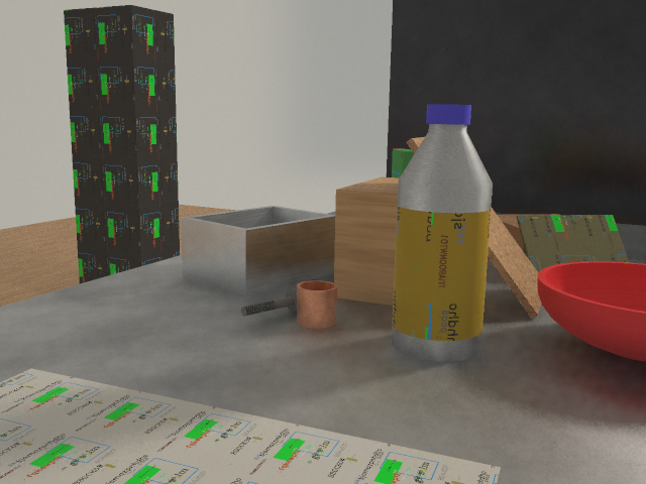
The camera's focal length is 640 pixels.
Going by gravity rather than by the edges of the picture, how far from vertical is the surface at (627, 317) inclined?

~2 deg

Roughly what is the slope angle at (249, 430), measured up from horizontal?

~0 deg

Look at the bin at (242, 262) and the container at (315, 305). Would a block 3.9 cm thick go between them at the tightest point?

yes

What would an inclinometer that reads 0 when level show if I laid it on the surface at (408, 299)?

~90 deg

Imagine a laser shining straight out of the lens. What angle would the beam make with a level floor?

~11 deg

